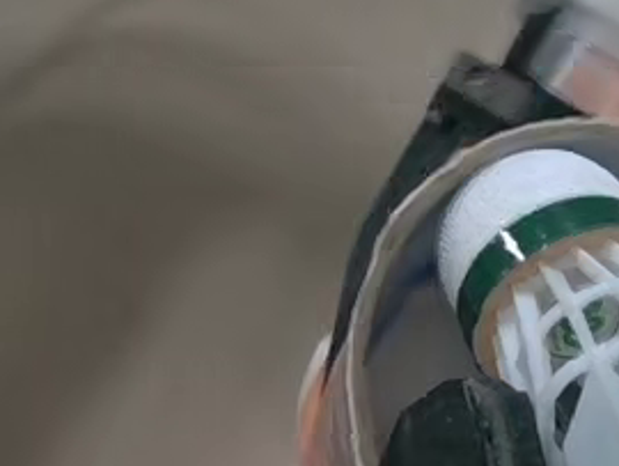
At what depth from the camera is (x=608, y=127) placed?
4.90 inches

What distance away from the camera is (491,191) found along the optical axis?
4.44 inches

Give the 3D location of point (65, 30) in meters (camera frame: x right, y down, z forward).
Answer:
(-0.074, -0.061, 0.295)

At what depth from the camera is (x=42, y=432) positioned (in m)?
0.206

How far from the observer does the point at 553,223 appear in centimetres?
10.4

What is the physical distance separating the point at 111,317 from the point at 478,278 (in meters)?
0.143

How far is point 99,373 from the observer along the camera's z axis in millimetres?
221

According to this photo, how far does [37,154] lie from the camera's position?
25.9cm

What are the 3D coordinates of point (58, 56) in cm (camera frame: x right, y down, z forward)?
(-7.4, -5.2, 28.6)

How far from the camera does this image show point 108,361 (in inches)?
8.80

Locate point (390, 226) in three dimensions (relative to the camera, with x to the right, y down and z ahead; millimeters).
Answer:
(11, -1, 121)

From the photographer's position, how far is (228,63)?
309 millimetres

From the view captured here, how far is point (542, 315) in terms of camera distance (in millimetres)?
93
